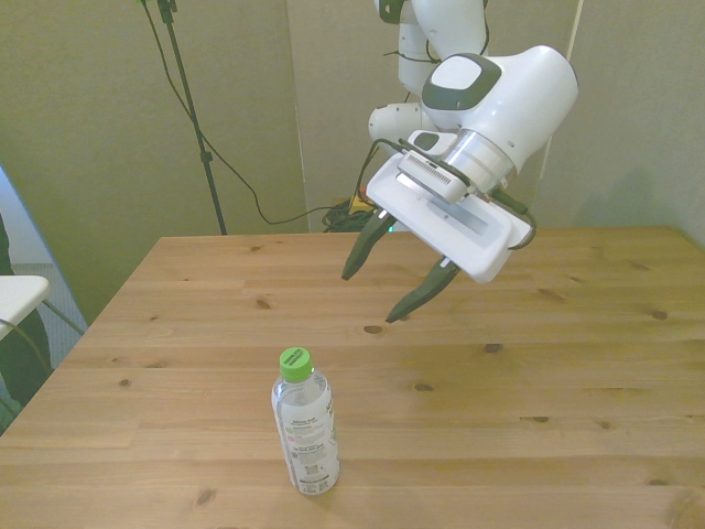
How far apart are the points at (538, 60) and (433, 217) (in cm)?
19.9
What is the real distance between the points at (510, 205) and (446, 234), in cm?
7.3
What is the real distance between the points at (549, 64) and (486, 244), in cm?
20.2
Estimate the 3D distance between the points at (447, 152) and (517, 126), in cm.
7.6
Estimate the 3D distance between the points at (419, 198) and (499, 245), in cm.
11.4
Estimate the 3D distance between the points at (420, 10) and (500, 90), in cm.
26.7
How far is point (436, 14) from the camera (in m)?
0.634
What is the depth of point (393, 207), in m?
0.519
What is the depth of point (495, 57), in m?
0.505
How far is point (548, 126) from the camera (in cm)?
46.3
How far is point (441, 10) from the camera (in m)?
0.628
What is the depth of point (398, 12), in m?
0.795
